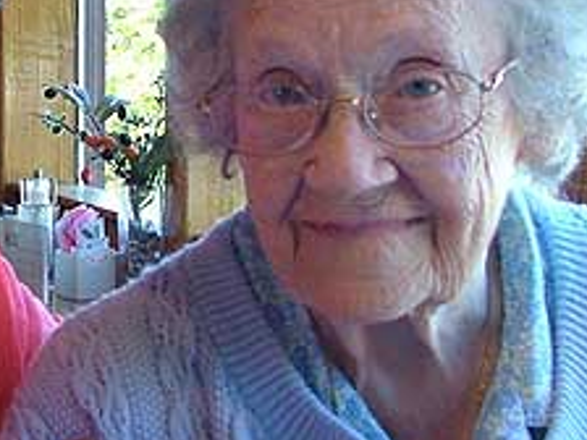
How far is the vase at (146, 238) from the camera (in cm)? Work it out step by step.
Edges: (135, 186), (135, 278)
Physical size ≈ 20.6 cm
Size in pixels = 278 − 186 = 92 px
Focal length ≈ 1480 px
Distance = focal length × physical size / size in pixels = 1480 × 20.6 / 92 = 331.4 cm
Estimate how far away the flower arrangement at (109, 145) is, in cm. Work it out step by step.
Edges: (46, 87), (140, 220)
Physical size ≈ 36.3 cm
Size in pixels = √((140 − 46)² + (220 − 87)²) = 163 px
Distance = focal length × physical size / size in pixels = 1480 × 36.3 / 163 = 329.6 cm
